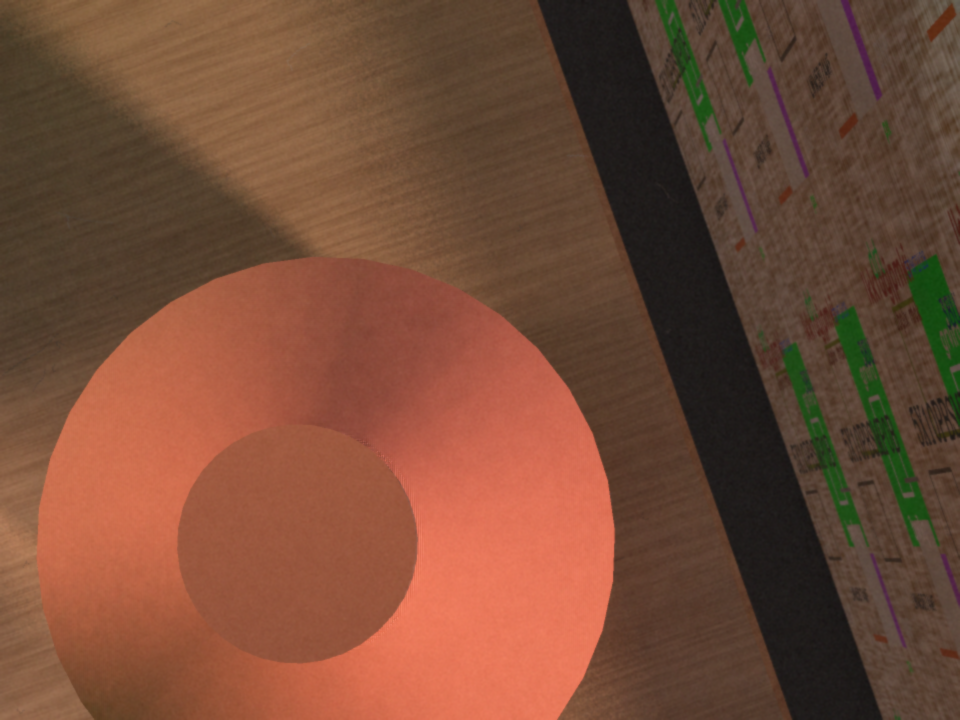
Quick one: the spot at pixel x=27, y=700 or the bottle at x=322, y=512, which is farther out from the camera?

the spot at pixel x=27, y=700

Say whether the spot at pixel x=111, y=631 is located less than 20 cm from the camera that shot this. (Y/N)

N

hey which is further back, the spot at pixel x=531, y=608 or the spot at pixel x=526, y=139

the spot at pixel x=526, y=139

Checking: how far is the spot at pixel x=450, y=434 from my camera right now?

about 41.4 cm

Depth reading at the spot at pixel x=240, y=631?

about 37.0 cm

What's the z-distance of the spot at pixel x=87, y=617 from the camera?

about 43.3 cm

